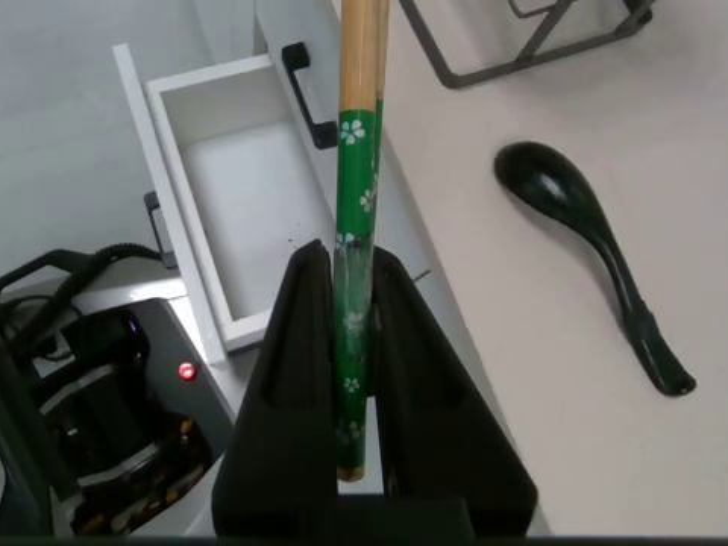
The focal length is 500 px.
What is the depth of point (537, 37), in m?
0.277
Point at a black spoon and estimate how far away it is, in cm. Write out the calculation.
Position in the image: (536, 173)
Edges: (515, 144), (695, 381)
Apparent size = √((695 − 515)² + (381 − 144)²) = 298 px
Real size ≈ 15.1 cm
Depth = focal length × real size / apparent size = 500 × 15.1 / 298 = 25.3 cm
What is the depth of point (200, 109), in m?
0.627
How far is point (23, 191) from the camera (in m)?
1.015
